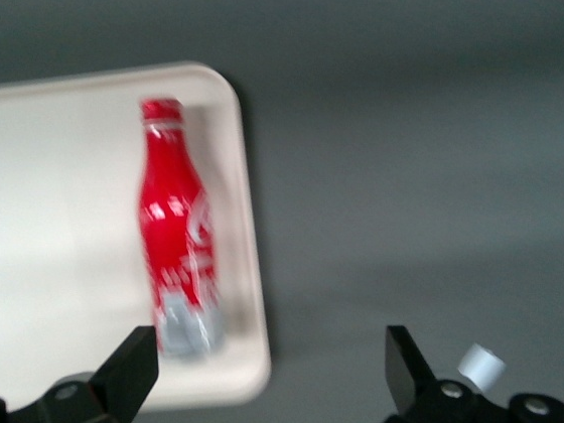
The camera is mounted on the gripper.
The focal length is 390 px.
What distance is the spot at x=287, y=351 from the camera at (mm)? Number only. 316
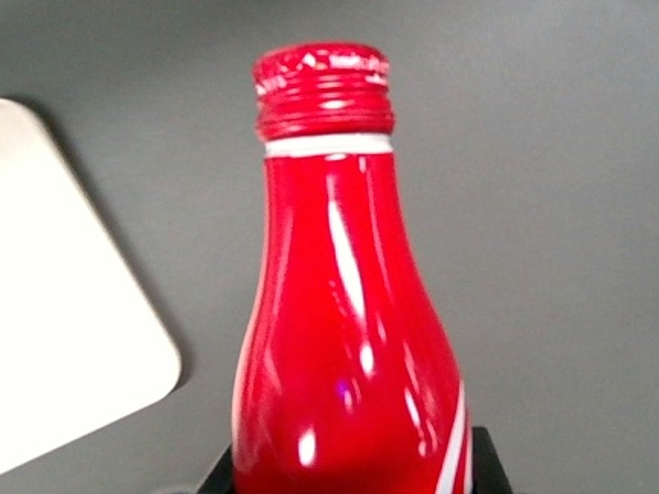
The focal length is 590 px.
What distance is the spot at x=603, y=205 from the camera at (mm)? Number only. 431
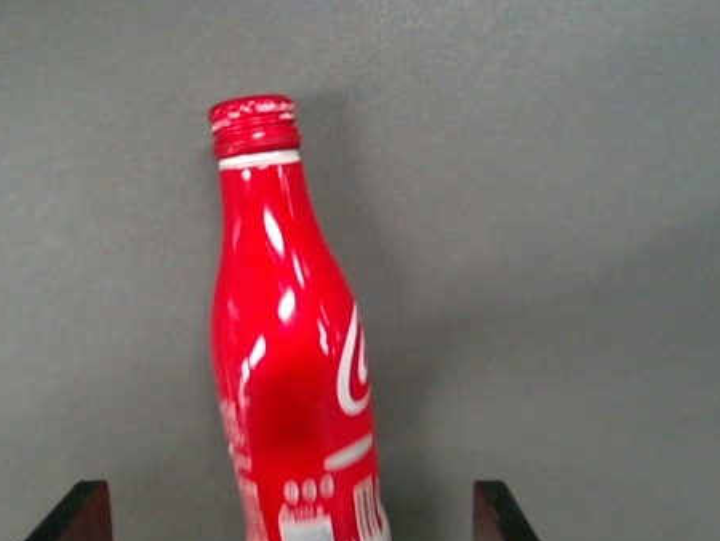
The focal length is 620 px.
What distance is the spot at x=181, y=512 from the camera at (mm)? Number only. 226
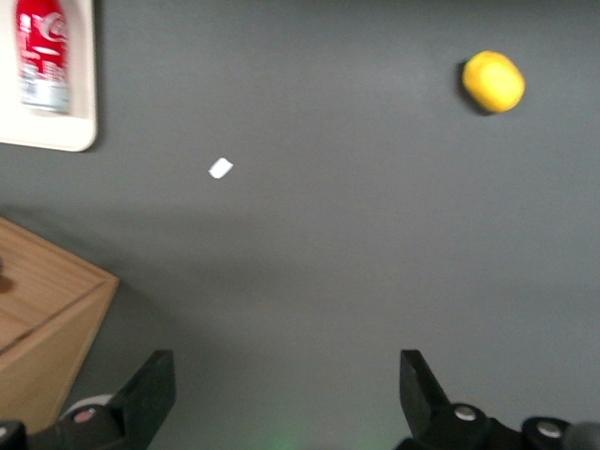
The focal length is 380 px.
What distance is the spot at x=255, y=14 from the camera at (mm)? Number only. 479
